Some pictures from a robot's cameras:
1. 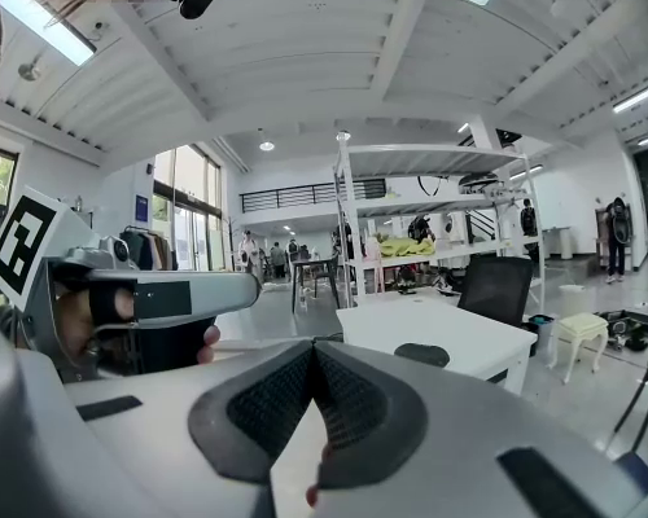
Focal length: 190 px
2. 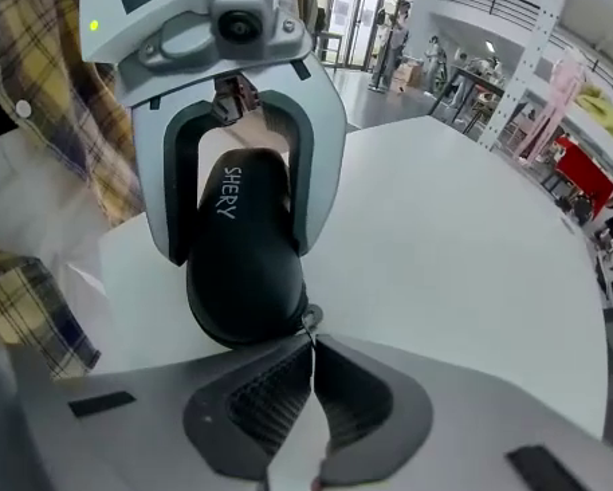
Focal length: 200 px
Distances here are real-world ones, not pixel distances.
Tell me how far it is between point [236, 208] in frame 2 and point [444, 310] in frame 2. 0.19 m
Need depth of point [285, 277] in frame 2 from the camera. 0.11 m
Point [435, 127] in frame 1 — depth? 4.79 m
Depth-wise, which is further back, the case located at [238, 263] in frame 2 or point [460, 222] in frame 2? point [460, 222] in frame 2
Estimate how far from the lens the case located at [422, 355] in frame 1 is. 0.52 m
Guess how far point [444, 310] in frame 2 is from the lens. 0.16 m
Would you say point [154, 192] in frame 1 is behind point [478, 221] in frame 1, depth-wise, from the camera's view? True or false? false
